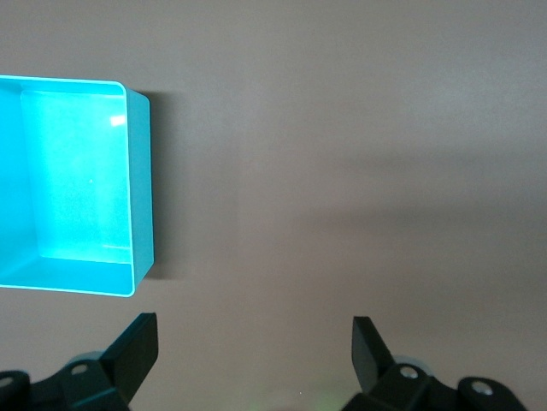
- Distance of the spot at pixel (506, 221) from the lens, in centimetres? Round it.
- Approximately 57cm.
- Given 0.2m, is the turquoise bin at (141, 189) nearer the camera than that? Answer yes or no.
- No.
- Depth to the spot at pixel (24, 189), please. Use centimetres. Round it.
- That's 58cm.
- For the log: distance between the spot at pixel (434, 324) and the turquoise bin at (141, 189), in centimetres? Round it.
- Looks like 58cm.
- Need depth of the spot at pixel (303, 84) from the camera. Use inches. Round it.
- 21in.
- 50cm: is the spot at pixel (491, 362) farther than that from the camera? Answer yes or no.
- Yes.
